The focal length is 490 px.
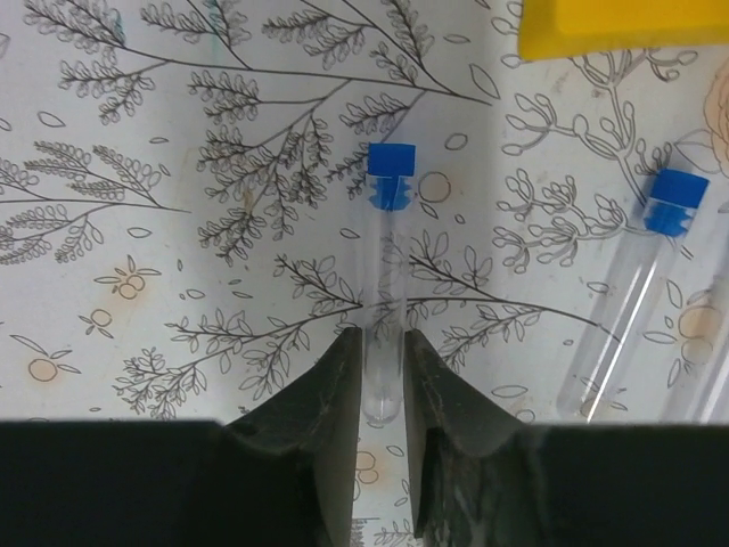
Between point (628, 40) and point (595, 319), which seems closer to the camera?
point (628, 40)

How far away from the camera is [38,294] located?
0.151 meters

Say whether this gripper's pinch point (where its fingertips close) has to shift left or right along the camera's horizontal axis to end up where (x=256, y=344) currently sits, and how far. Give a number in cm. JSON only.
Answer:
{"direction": "left", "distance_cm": 3.9}

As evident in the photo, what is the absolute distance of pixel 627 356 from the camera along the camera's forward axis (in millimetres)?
153

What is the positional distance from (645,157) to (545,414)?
85mm

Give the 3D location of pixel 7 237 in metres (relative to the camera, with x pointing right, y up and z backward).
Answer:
(-0.104, 0.010, -0.147)

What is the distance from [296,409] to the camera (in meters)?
0.084

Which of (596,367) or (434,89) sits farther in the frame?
(596,367)

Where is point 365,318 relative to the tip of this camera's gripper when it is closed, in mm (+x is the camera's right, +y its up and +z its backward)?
(-5, 6, -2)

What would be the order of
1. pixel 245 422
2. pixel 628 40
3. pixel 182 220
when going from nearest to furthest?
pixel 245 422
pixel 628 40
pixel 182 220

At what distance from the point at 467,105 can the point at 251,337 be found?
3.68 inches

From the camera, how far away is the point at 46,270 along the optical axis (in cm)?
14.9

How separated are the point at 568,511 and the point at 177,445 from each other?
2.6 centimetres

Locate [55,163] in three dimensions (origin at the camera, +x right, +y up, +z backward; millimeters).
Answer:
(-86, 31, -141)

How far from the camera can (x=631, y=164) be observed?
0.137 meters

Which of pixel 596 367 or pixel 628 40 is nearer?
pixel 628 40

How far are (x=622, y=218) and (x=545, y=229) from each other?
0.023m

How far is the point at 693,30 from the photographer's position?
11.5cm

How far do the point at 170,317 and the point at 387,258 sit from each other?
69 mm

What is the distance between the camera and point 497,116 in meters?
0.134

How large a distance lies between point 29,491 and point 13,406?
16.2 centimetres

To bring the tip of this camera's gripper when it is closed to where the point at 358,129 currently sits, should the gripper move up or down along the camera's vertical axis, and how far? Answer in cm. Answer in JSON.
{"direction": "up", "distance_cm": 6.0}

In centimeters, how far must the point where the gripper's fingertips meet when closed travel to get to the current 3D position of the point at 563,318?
5.6

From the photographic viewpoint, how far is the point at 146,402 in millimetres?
161

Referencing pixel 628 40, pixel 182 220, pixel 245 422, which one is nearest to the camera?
pixel 245 422

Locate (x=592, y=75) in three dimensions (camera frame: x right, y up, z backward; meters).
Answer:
(0.062, 0.054, -0.131)

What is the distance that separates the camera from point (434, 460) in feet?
0.234
